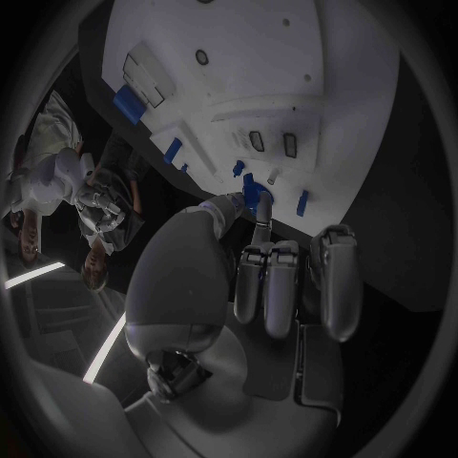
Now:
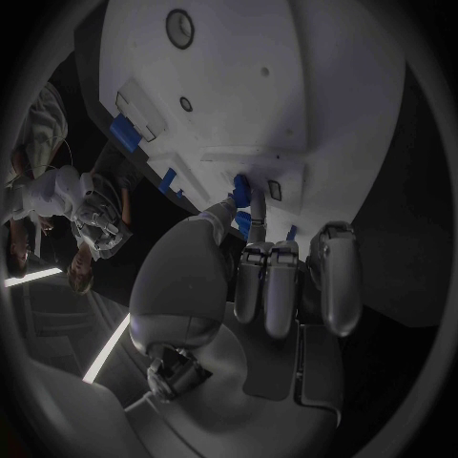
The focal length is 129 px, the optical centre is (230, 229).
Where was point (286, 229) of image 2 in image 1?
[298, 195]
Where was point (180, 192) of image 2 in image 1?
[184, 167]
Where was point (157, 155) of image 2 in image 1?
[161, 127]
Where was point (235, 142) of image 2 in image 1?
[251, 93]
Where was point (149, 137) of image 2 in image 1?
[156, 102]
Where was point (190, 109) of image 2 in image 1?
[206, 62]
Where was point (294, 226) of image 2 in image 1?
[306, 191]
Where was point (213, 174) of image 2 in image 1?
[223, 136]
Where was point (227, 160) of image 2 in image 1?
[241, 117]
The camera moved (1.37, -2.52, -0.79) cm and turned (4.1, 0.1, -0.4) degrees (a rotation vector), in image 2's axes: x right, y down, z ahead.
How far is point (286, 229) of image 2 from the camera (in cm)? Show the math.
Match in image 1: (298, 195)
Lens distortion: too large to triangulate
Depth: about 18.2 cm
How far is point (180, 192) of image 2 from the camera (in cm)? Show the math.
Match in image 1: (184, 167)
Lens distortion: too large to triangulate
Depth: about 27.5 cm
